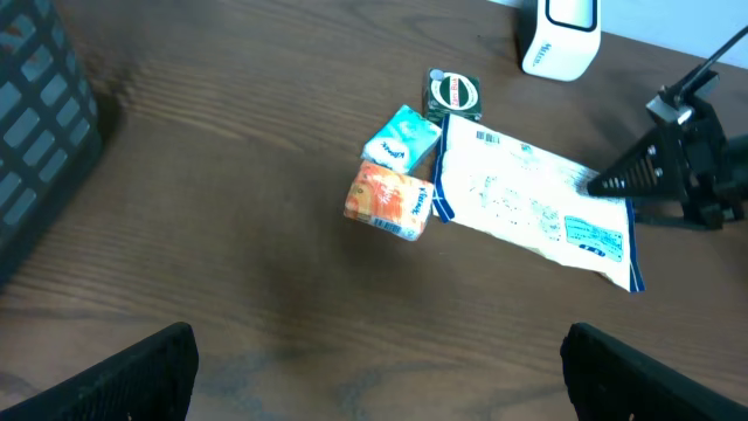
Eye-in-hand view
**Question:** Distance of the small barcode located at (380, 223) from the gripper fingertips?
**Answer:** around 0.253 meters

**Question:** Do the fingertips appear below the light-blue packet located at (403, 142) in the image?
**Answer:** yes

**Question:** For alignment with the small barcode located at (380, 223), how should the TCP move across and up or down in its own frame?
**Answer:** right by 0.003 meters, down by 0.092 meters

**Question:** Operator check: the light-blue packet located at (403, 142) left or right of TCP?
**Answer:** right

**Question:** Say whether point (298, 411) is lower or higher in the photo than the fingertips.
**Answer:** lower

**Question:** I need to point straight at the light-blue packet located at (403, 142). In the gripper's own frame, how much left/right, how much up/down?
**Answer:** right by 0.026 meters, down by 0.032 meters

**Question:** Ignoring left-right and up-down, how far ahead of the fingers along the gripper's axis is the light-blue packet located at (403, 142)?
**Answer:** around 0.294 meters

